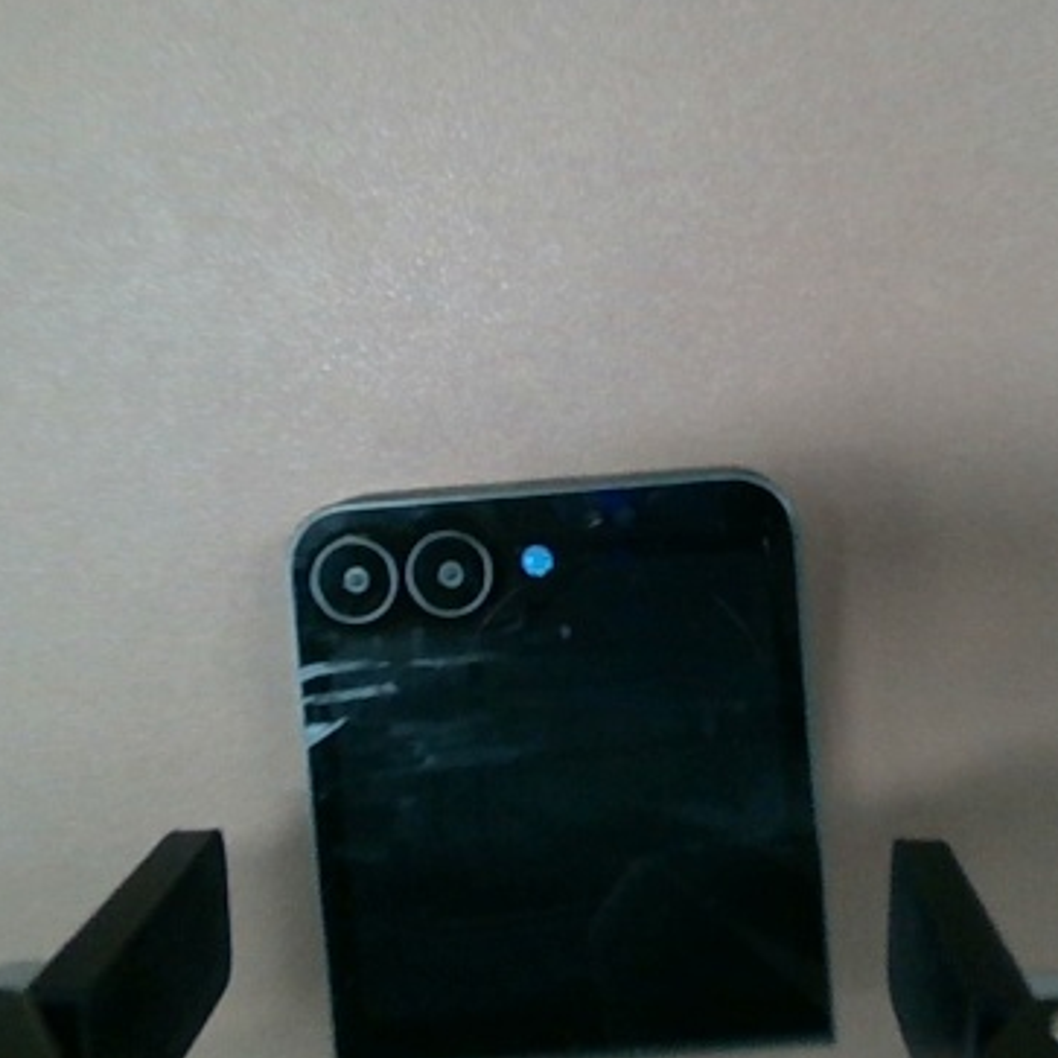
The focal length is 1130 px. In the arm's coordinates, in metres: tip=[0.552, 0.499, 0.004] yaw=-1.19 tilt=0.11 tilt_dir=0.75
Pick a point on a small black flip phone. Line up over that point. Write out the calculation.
Small black flip phone: pixel (563, 773)
Where the gripper would land: (568, 866)
Gap right in the picture ≈ 0.000 m
Gap up in the picture ≈ 0.015 m
Picture right, in the arm's axes = (cos(yaw), sin(yaw)) = (cos(-1.19), sin(-1.19)) = (0.372, -0.928)
Picture up, in the arm's axes = (-sin(yaw), cos(yaw)) = (0.928, 0.372)
Move = gap right × picture right + gap up × picture up = 0.000 × (0.372, -0.928) + 0.015 × (0.928, 0.372) = (0.014, 0.006) m
New position = tip + move = (0.552, 0.499) + (0.014, 0.006) = (0.566, 0.505) m
Length of the move = √(0.014² + 0.006²) = 0.015 m
Lined up before the move (within 0.02 m)? 0.015 < 0.02, so yes
